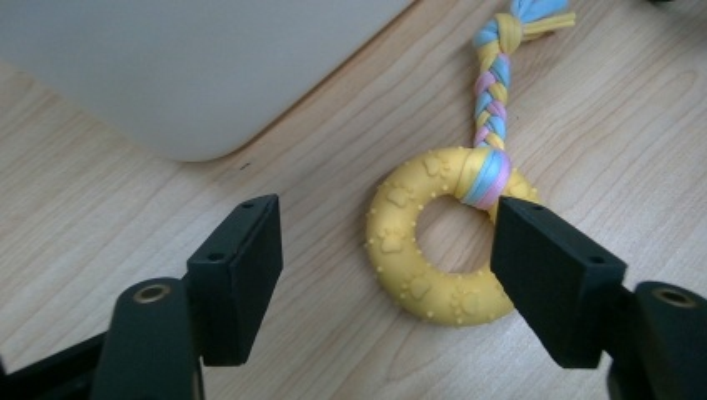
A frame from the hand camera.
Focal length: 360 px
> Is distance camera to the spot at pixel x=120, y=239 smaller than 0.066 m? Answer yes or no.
no
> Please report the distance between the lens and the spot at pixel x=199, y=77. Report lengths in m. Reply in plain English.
Depth: 0.108 m.
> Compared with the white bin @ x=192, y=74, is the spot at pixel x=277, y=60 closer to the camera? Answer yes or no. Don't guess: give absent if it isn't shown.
no
